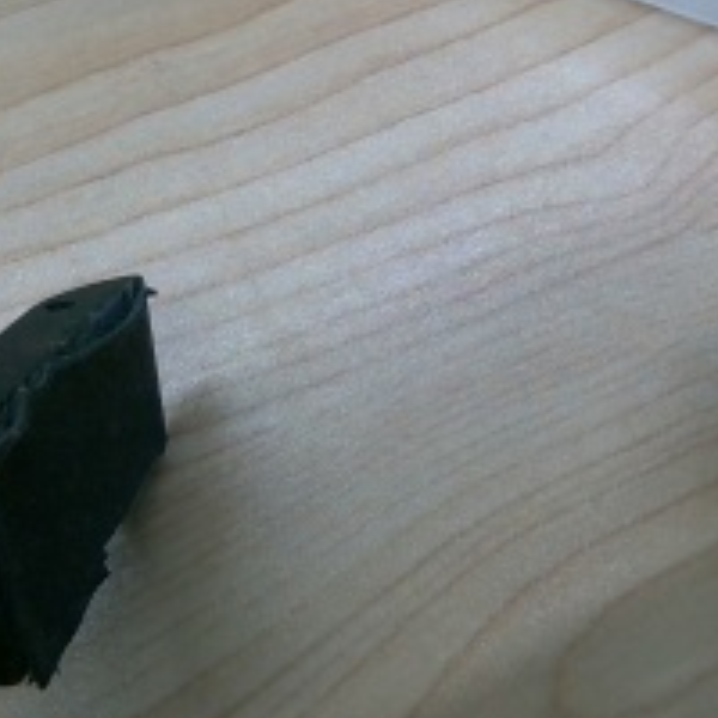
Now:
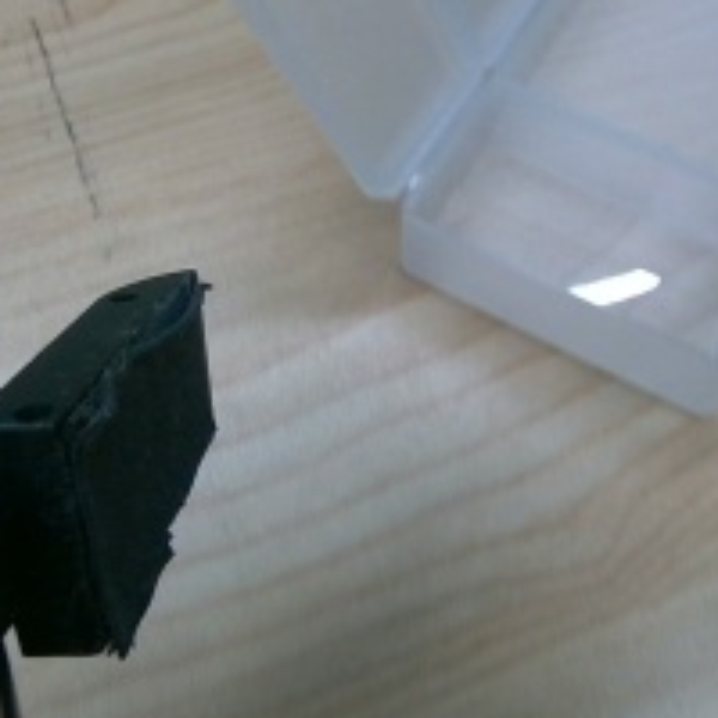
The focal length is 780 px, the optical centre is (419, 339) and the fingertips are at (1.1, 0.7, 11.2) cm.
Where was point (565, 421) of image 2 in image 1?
[597, 55]
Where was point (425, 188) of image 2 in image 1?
out of view
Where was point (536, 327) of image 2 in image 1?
out of view
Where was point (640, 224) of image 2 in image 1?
out of view
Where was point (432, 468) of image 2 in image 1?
[443, 103]
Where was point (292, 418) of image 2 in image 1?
[281, 65]
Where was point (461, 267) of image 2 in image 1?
out of view
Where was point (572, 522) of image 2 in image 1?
[610, 150]
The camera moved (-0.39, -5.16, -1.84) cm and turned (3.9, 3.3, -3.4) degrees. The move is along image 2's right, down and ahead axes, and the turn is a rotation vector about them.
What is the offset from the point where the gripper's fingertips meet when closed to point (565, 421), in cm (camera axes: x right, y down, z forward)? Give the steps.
In image 1: (597, 55)
Lens distortion: small
With the camera's turn undone = (597, 55) rotated by (-3.9, -3.3, 3.4) degrees = (561, 126)
Shift in y = 126 - 421 = -295 px
Pixels from centre = 126 - 339 = -213 px
Depth = (focal length * move down - pixels from centre * move ahead) / shift = (780 * (-5.16) - (-213) * (-1.84)) / (-295) = (-4024.8 - 391.92) / (-295) = -4416.72 / (-295) = 15.0 cm
Right of the camera = (x - centre x) * depth / focal length = (565 - 419) * 15.0 / 780 = 2.8 cm
Down from the camera = (y - centre y) * depth / focal length = (421 - 339) * 15.0 / 780 = 1.6 cm
From the fingertips = (right, down, depth) - fingertips = (2.8, 1.6, 15.0) - (1.1, 0.7, 11.2) = (1.7, 0.9, 3.8) cm
Is that point where the fingertips would close? no
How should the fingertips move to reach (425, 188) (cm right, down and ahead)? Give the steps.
In image 1: out of view, so can't triangulate
Estimated depth ≈ 16.2 cm
Right of the camera = (x - centre x) * depth / focal length = (425 - 419) * 16.2 / 780 = 0.1 cm
Down from the camera = (y - centre y) * depth / focal length = (188 - 339) * 16.2 / 780 = -3.1 cm
From the fingertips = (right, down, depth) - fingertips = (0.1, -3.1, 16.2) - (1.1, 0.7, 11.2) = (-1.0, -3.8, 5.0) cm
Is that point where the fingertips would close? no
